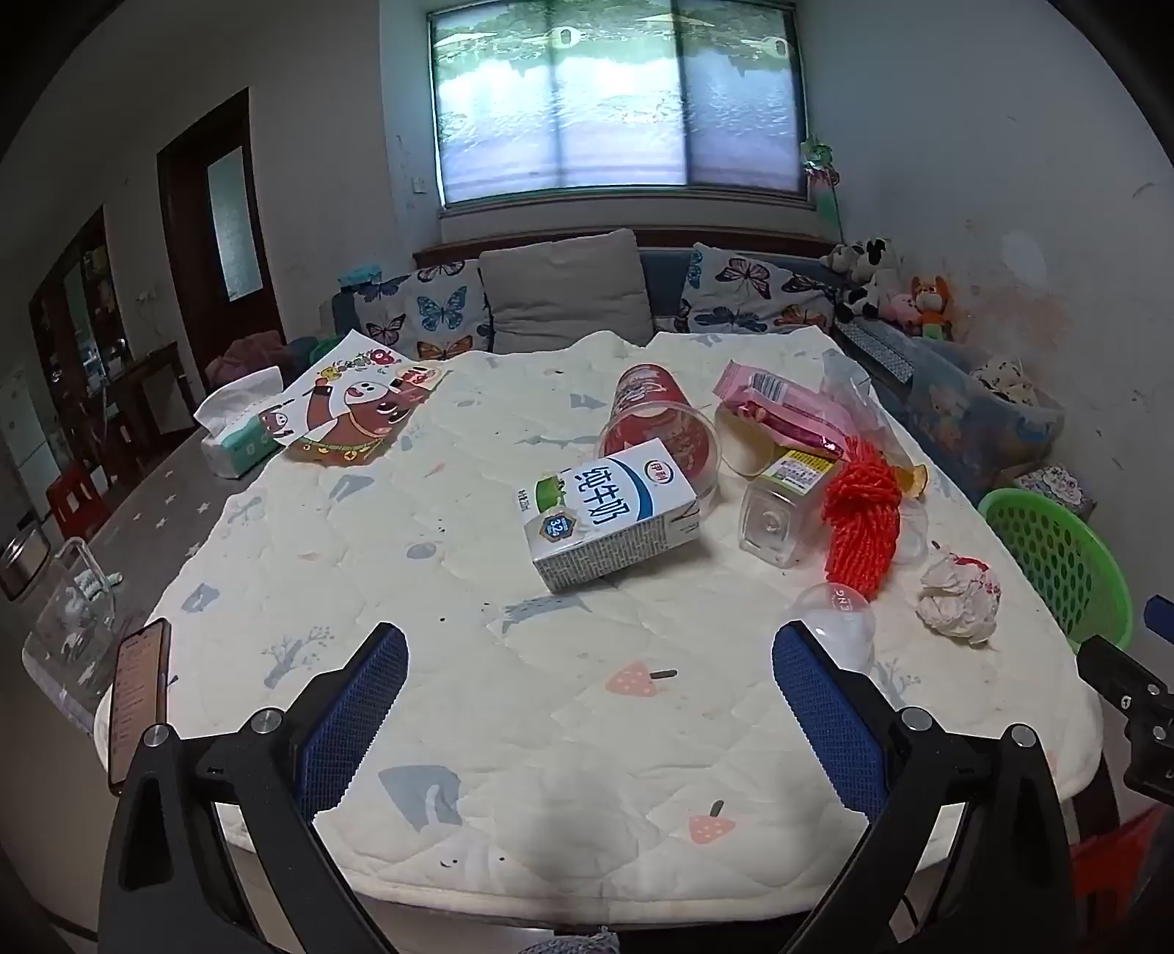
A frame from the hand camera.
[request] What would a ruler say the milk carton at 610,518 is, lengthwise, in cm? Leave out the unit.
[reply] 10.6
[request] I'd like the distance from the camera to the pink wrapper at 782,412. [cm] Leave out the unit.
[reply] 30.9
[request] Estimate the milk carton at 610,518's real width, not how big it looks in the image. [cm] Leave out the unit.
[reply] 7.4
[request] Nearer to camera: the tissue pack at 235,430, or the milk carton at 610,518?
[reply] milk carton
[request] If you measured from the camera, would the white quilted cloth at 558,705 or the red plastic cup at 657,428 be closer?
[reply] white quilted cloth
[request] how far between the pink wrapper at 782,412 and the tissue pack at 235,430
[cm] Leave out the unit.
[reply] 62.3
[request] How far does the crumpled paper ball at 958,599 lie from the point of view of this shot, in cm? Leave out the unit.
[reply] 20.6
